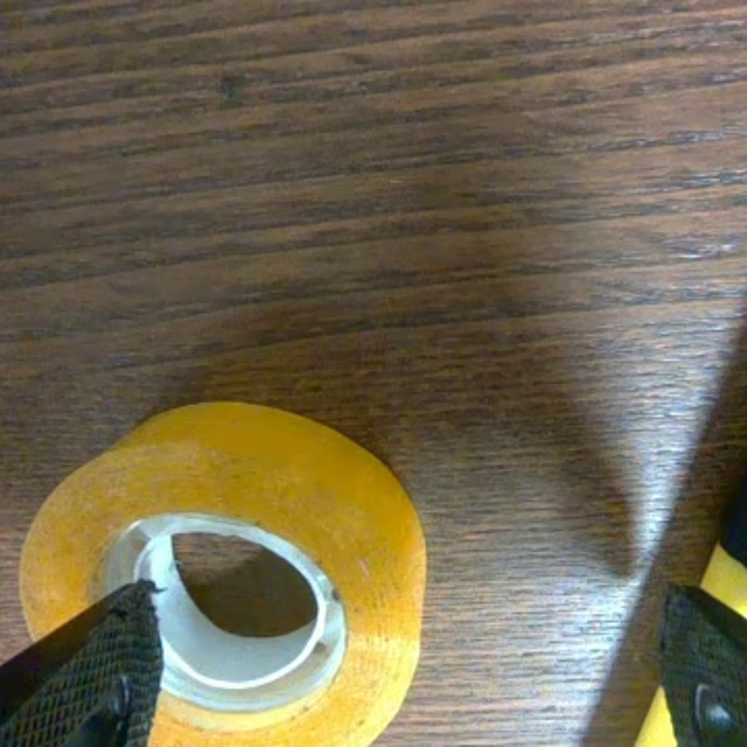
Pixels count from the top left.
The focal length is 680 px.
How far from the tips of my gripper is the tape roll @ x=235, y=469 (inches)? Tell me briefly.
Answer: approx 1.3 inches
